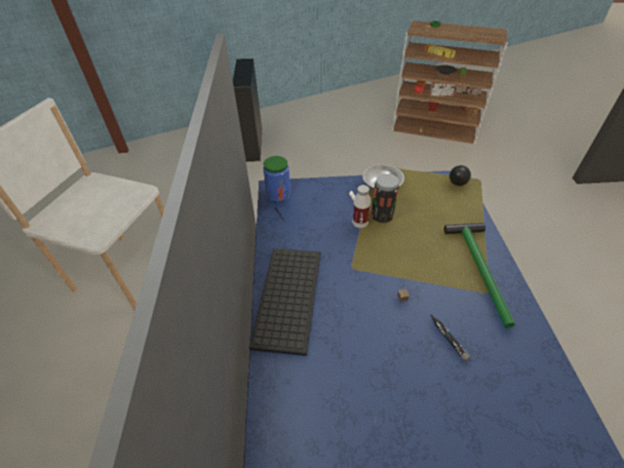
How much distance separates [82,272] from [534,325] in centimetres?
210.8

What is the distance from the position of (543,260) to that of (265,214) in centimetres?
165.9

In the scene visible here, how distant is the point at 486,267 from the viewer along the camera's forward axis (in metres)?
1.006

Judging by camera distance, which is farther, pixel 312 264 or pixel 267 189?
pixel 267 189

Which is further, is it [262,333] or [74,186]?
[74,186]

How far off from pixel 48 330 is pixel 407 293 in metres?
1.759

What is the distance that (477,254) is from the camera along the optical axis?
1.038 meters

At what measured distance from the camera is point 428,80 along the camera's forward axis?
2667mm

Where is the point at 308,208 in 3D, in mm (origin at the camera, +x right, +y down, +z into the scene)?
(-10, -79, 1213)

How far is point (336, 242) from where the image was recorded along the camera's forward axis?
43.77 inches

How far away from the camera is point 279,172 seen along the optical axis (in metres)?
1.151

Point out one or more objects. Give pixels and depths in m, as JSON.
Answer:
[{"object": "jar", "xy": [384, 198], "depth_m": 1.086}, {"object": "marker", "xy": [450, 339], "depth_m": 0.880}, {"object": "ball", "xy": [459, 175], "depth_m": 1.227}]

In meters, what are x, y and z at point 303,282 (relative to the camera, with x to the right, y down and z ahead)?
(-0.021, 0.122, 0.995)

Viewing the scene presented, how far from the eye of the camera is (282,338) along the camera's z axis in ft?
2.912

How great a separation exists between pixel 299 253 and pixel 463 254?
444 millimetres

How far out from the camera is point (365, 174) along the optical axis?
50.15 inches

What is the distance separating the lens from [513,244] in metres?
2.190

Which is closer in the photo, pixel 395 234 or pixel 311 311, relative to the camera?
pixel 311 311
